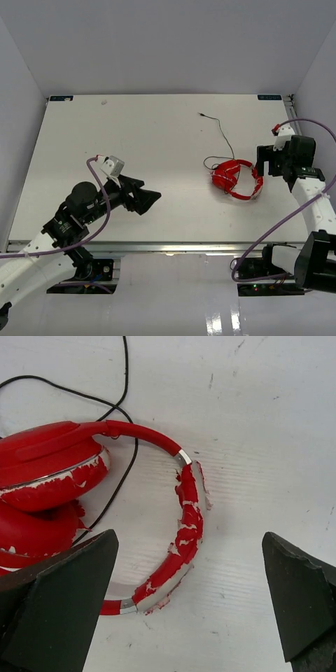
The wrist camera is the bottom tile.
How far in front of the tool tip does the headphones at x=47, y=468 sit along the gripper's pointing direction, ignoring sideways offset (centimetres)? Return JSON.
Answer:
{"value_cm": 5.8}
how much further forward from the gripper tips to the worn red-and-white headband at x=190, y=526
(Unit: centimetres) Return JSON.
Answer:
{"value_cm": 5.4}
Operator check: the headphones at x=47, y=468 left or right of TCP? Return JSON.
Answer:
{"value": "left"}
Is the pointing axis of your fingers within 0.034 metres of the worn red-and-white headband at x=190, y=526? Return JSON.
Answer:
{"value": false}
